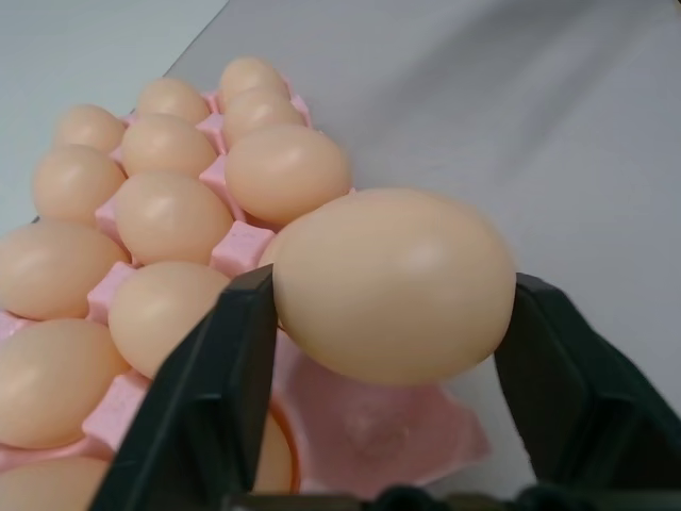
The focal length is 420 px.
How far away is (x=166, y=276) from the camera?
12.2 cm

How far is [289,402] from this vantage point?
11.4 cm

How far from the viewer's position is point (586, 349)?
0.069 m

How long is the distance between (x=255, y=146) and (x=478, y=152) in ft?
0.396

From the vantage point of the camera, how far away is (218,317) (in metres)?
0.077

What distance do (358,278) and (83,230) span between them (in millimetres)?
125

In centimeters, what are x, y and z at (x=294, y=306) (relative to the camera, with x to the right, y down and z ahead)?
(-1.0, 1.0, 8.6)

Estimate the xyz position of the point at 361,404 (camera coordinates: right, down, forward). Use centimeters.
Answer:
(0.6, 4.6, 13.2)

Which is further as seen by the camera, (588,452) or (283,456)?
(283,456)

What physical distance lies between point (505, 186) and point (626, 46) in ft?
0.531

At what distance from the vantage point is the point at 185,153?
177 millimetres

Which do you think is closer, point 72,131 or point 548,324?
point 548,324

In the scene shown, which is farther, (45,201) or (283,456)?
(45,201)

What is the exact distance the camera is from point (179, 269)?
0.412 feet

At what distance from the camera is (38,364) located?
11.3cm

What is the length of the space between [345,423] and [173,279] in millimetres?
67

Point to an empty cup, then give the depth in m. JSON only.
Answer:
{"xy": [367, 430], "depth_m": 0.130}

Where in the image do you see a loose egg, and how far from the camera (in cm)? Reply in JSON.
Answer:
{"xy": [394, 282], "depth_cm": 7.6}

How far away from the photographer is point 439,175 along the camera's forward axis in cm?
20.7
